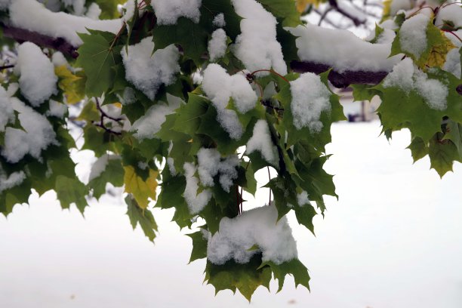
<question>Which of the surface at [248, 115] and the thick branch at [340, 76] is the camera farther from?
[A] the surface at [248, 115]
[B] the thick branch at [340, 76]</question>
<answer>[B]</answer>
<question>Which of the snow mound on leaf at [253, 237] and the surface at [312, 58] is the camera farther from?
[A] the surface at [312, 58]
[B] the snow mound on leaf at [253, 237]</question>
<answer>[A]</answer>
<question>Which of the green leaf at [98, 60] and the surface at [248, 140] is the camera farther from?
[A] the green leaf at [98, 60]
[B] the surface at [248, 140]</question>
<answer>[A]</answer>
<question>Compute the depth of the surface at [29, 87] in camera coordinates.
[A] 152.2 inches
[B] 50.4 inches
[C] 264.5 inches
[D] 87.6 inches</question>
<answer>[B]</answer>
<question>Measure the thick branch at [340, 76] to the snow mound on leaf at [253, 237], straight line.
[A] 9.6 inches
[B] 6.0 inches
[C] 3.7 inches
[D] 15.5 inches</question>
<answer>[D]</answer>
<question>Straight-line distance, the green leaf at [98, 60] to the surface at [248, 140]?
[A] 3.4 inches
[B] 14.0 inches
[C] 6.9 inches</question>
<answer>[B]</answer>
